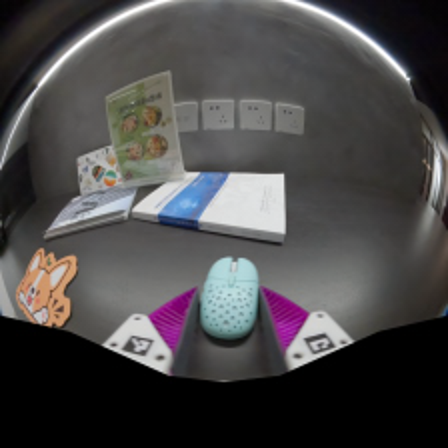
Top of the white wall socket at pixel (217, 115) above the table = 22.1 centimetres.
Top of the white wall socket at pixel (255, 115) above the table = 22.2 centimetres.
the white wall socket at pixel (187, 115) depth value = 41.2 centimetres.
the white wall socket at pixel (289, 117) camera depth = 40.2 centimetres.
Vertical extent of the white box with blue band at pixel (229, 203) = 3.2 centimetres.
